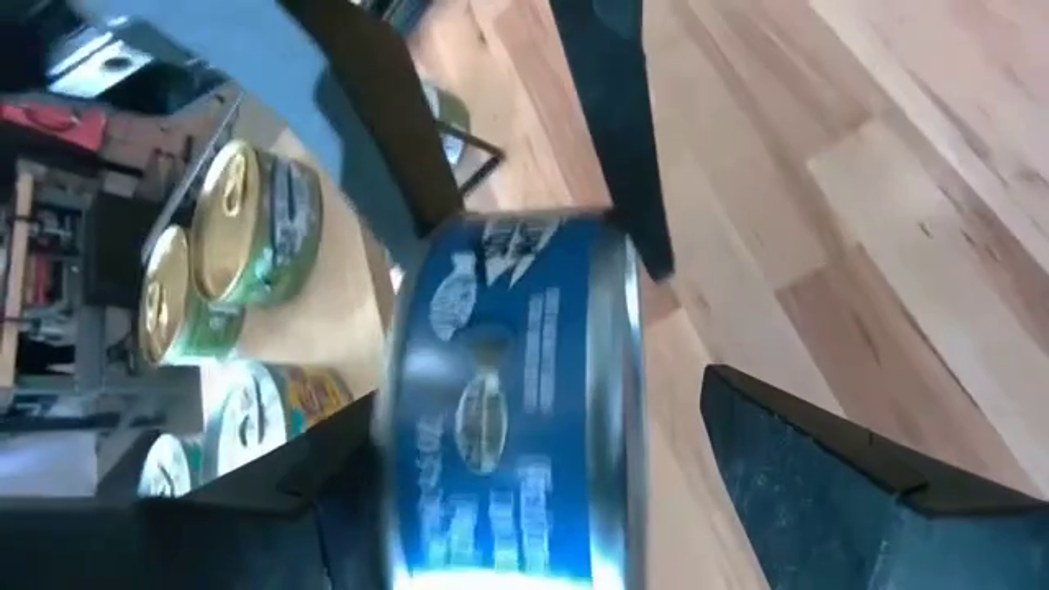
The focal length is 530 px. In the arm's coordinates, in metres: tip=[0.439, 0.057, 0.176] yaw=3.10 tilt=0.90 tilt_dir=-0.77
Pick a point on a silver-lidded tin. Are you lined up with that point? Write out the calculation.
Silver-lidded tin: pixel (508, 428)
Where the gripper would land, going straight down: (826, 400)
Error right in the picture ~ 0.018 m, ignoring height (the point only appears left of the landing spot because of the viewpoint)
Error up in the picture ~ -0.006 m
Picture right, in the arm's axes = (cos(yaw), sin(yaw)) = (cos(3.10), sin(3.10)) = (-0.999, 0.042)
Picture up, in the arm's axes = (-sin(yaw), cos(yaw)) = (-0.042, -0.999)
Move = error right * picture right + error up * picture up = 0.018 * (-0.999, 0.042) + (-0.006) * (-0.042, -0.999) = (-0.018, 0.007) m
Goal = tip + move = (0.439, 0.057) + (-0.018, 0.007) = (0.421, 0.064) m
Length of the move = sqrt((-0.018)**2 + 0.007**2) = 0.019 m
Lined up (within 0.02 m)? 0.019 < 0.02, so yes
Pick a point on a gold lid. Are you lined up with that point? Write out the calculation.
Gold lid: pixel (227, 204)
Where the gripper would land, going straight down: (826, 400)
Error right in the picture ~ -0.215 m
Error up in the picture ~ 0.098 m
Picture right, in the arm's axes = (cos(yaw), sin(yaw)) = (cos(3.10), sin(3.10)) = (-0.999, 0.042)
Picture up, in the arm's axes = (-sin(yaw), cos(yaw)) = (-0.042, -0.999)
Move = error right * picture right + error up * picture up = -0.215 * (-0.999, 0.042) + 0.098 * (-0.042, -0.999) = (0.211, -0.107) m
Goal = tip + move = (0.439, 0.057) + (0.211, -0.107) = (0.650, -0.050) m
Length of the move = sqrt(0.211**2 + (-0.107)**2) = 0.237 m
Lined up (within 0.02 m)? 0.237 >= 0.02, so no
